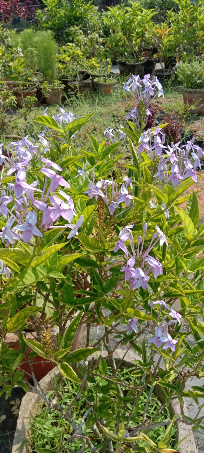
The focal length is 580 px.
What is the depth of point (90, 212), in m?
0.912
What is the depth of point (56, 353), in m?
0.872
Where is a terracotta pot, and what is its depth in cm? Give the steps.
Pixel: (37, 360)
Opposite edges: (10, 333), (44, 375)
Size in pixels = √((44 - 10)² + (375 - 333)²) = 54 px
Real size ≈ 13.1 cm
Distance = focal length × real size / size in pixels = 580 × 13.1 / 54 = 140.7 cm
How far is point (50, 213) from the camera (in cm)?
76.2
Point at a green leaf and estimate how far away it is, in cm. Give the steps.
Pixel: (193, 209)
Opposite edges: (192, 190), (195, 229)
Size in pixels = √((195 - 192)² + (229 - 190)²) = 39 px
Real size ≈ 6.4 cm
Distance = focal length × real size / size in pixels = 580 × 6.4 / 39 = 95.2 cm
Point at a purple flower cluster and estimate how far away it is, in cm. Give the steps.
Pixel: (139, 257)
Opposite edges: (133, 225), (143, 289)
Size in pixels = √((143 - 133)² + (289 - 225)²) = 65 px
Real size ≈ 9.6 cm
Distance = focal length × real size / size in pixels = 580 × 9.6 / 65 = 85.7 cm
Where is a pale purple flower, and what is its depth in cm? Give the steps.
Pixel: (29, 227)
Opposite edges: (27, 242), (32, 210)
Size in pixels = √((32 - 27)² + (242 - 210)²) = 32 px
Real size ≈ 4.2 cm
Distance = focal length × real size / size in pixels = 580 × 4.2 / 32 = 76.1 cm
